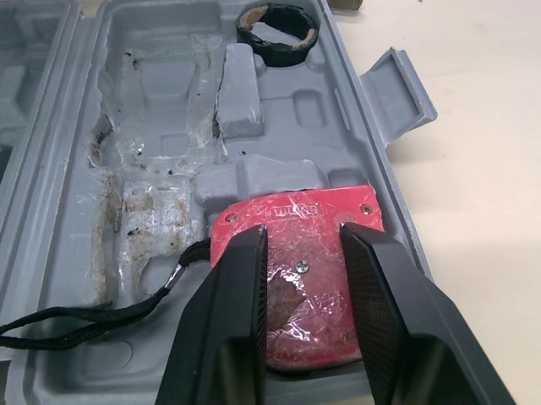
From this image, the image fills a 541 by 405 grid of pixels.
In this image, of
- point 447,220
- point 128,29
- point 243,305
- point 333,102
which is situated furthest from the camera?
point 128,29

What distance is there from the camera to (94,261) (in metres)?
0.110

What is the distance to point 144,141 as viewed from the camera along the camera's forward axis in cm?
14.2

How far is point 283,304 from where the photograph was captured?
97mm

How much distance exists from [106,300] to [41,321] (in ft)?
0.061

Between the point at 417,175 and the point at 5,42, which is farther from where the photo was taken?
the point at 5,42

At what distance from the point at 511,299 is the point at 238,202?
0.346 feet

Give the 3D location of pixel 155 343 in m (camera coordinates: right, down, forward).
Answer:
(-0.036, 0.043, 0.102)

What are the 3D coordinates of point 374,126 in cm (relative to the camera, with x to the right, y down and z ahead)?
(4.3, -3.3, 13.9)

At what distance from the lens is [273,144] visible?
14.3cm

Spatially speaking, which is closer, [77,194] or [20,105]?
[77,194]

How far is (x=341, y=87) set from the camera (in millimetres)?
155

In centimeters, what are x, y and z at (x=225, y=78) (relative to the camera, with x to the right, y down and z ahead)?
(-2.2, -5.9, 15.4)

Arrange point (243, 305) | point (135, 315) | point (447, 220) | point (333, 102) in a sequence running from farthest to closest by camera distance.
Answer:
point (333, 102), point (447, 220), point (135, 315), point (243, 305)

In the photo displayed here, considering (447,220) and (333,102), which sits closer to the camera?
(447,220)

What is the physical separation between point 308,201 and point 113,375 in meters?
0.081

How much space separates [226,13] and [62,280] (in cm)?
16.1

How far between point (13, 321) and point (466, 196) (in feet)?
0.556

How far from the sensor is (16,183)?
120mm

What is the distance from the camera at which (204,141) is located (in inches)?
5.65

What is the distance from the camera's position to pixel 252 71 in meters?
0.159

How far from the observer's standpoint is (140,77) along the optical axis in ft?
0.532

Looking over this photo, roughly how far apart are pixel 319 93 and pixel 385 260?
0.109 meters
